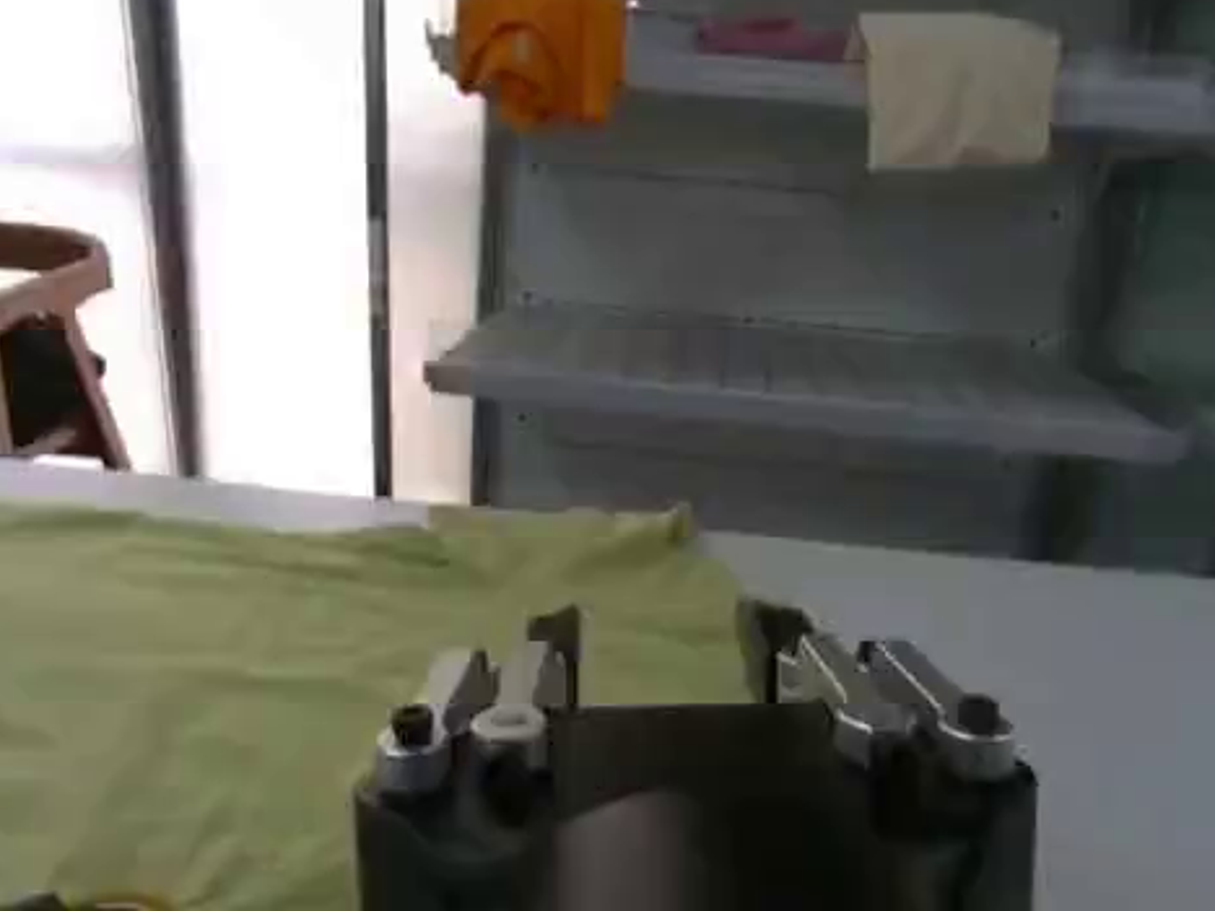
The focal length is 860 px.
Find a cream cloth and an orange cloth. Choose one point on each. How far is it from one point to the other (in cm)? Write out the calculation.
Cream cloth: pixel (961, 66), depth ~ 89.9 cm
Orange cloth: pixel (541, 29), depth ~ 90.7 cm
Difference across the image ~ 44.5 cm
Depth difference = 90.7 - 89.9 = 0.8 cm
Total distance = sqrt(difference across the image**2 + depth difference**2) = sqrt(44.5**2 + 0.8**2) = 44.5 cm
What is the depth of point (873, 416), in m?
0.991
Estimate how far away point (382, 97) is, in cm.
86.3
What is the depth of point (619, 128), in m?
1.301
